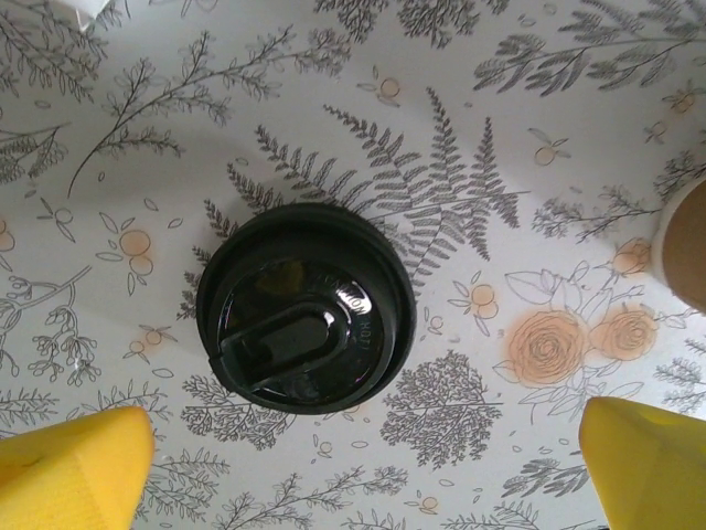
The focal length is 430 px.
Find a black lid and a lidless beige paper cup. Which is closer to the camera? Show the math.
Black lid: at (305, 300), depth ≈ 15.6 cm
Lidless beige paper cup: at (680, 240), depth ≈ 18.1 cm
Comparison: 15.6 < 18.1
Closer: black lid
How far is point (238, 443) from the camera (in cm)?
20.8
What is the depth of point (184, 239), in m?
0.185
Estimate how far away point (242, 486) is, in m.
0.214
